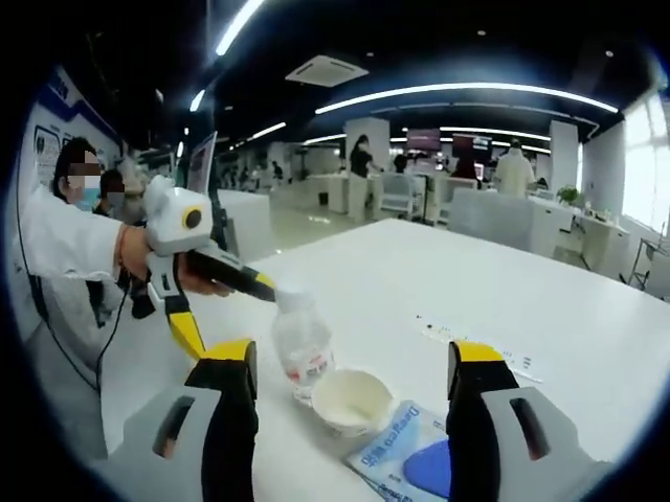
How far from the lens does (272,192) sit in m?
4.906

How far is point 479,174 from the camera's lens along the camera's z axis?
2631mm

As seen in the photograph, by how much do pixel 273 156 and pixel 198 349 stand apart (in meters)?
5.472

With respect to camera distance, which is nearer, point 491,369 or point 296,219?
point 491,369

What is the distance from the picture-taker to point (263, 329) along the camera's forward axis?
0.360 metres

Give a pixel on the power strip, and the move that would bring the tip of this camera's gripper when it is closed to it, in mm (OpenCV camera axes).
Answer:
(515, 362), offset (260, 136, 112)

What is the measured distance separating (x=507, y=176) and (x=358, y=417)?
257.1cm

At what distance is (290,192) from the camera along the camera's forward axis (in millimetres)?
4989

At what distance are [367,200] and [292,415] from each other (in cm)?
364.6

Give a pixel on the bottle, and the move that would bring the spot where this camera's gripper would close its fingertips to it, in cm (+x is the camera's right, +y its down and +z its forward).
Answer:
(302,340), offset (-5.1, 3.0, 5.2)

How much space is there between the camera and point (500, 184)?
1.988 m

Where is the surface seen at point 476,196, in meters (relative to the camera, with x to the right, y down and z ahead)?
(0.628, -0.233, 0.927)

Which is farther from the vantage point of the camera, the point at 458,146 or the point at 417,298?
the point at 458,146

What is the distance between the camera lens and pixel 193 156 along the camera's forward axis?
64.4 centimetres

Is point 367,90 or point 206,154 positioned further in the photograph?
point 367,90

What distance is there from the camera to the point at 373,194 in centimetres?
358.5

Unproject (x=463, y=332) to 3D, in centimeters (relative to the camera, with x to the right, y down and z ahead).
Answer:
(20.7, 15.8, 33.5)

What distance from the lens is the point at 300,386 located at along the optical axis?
0.197m

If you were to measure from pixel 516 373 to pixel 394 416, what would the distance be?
213 millimetres
